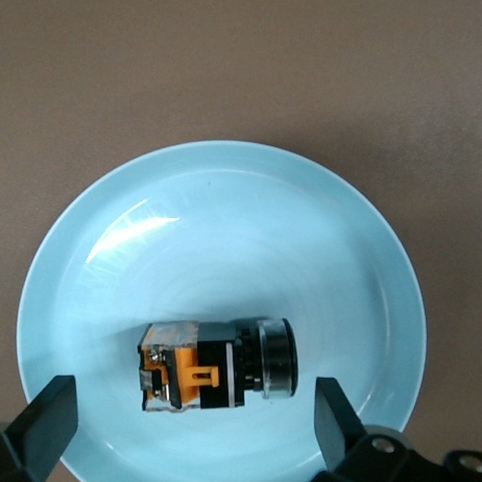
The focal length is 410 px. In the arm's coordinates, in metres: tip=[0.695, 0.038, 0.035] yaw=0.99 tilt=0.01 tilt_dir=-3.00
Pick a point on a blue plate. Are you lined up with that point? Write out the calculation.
Blue plate: pixel (205, 231)
Spot straight below the gripper: (196, 396)
Offset right in the image ≈ 0.004 m
Offset up in the image ≈ 0.067 m
Image right, in the arm's axes = (cos(yaw), sin(yaw)) = (cos(0.99), sin(0.99)) = (0.549, 0.836)
Image up, in the arm's axes = (-sin(yaw), cos(yaw)) = (-0.836, 0.549)
Move = offset right · image right + offset up · image up = 0.004 · (0.549, 0.836) + 0.067 · (-0.836, 0.549) = (-0.054, 0.040) m
Goal = tip + move = (0.695, 0.038) + (-0.054, 0.040) = (0.641, 0.078) m
Length of the move = √((-0.054)² + 0.040²) = 0.067 m
Lined up (within 0.02 m)? 0.067 ≥ 0.02, so no
